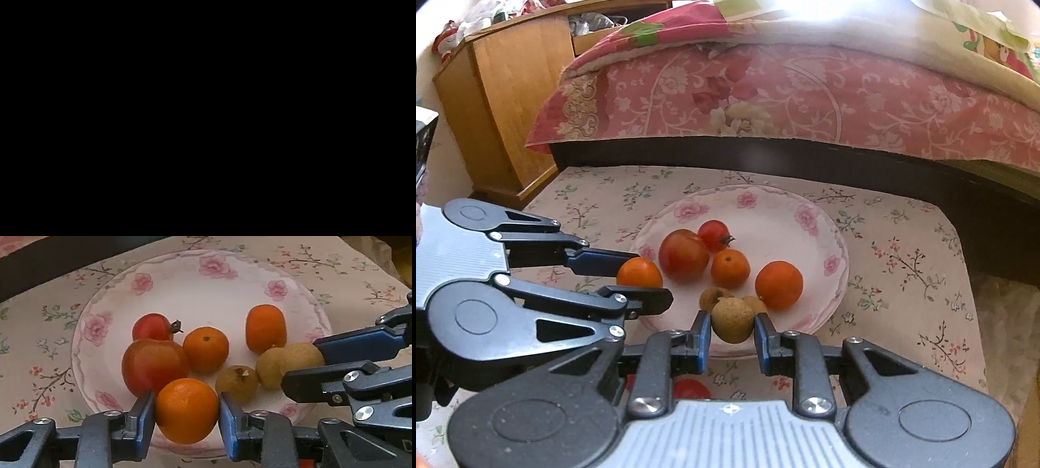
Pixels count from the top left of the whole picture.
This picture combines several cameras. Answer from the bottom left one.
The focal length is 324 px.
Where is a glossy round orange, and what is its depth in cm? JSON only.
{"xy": [187, 410], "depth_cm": 13.1}
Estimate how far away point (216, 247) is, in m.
0.336
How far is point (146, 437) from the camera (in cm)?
11.2
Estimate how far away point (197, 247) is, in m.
0.340
